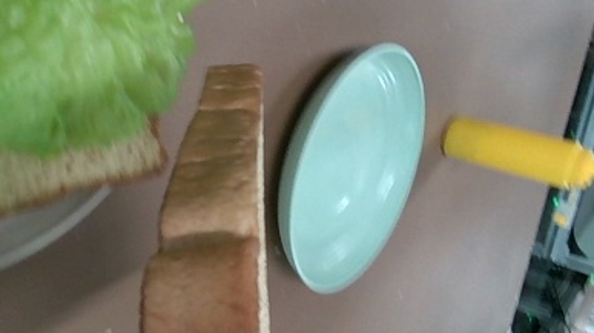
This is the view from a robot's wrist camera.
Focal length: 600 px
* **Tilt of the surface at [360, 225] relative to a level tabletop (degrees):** 18
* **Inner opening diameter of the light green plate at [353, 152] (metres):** 0.191
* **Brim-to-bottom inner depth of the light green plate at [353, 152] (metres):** 0.019
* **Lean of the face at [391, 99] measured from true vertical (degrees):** 72
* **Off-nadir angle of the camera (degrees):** 59
